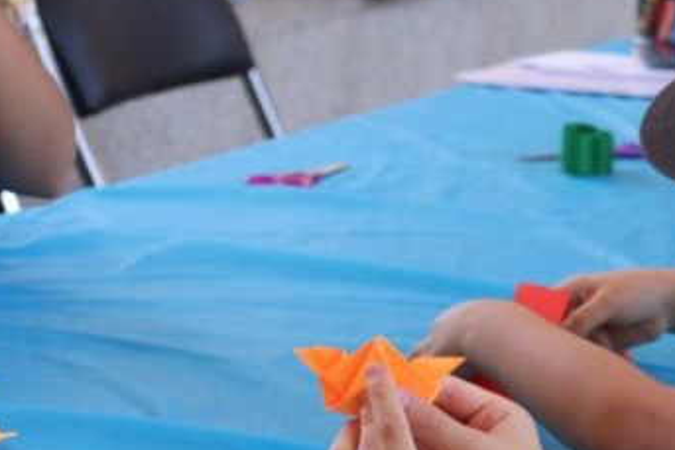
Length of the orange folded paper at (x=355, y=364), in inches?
3.3 in
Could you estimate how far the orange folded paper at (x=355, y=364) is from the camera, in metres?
1.723 m
